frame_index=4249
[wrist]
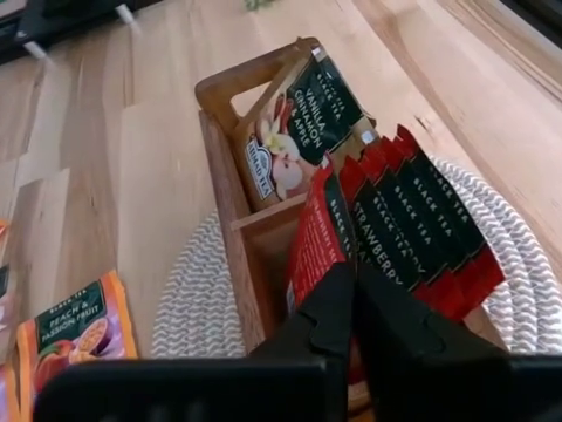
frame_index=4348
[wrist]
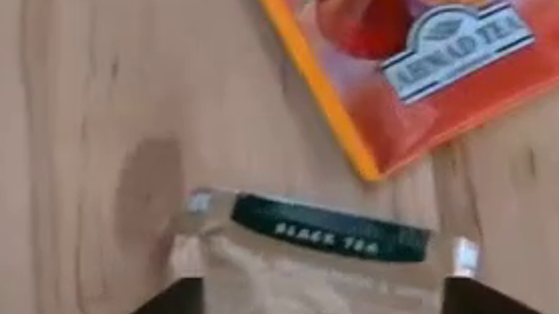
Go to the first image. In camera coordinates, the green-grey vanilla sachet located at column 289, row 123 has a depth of 0.18 meters.
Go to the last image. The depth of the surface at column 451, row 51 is 0.15 meters.
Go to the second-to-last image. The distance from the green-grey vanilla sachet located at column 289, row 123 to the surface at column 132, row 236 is 0.14 meters.
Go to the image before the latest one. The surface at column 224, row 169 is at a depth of 0.18 meters.
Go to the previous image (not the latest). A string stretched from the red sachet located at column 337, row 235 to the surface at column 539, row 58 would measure 0.22 meters.
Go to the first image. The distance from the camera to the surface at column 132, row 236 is 0.26 meters.
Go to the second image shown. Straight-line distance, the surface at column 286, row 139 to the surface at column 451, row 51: 0.04 meters.
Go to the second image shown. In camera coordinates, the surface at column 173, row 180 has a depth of 0.15 meters.
